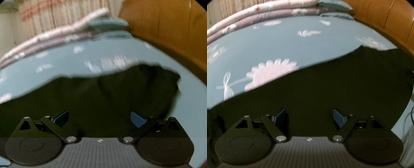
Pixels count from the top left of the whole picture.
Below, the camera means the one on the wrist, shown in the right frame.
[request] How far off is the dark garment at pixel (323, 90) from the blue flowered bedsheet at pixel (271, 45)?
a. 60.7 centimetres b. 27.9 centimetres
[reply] b. 27.9 centimetres
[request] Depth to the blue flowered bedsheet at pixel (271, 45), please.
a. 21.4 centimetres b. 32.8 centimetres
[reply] b. 32.8 centimetres
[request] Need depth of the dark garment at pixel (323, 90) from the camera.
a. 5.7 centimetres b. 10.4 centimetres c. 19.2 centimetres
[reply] c. 19.2 centimetres
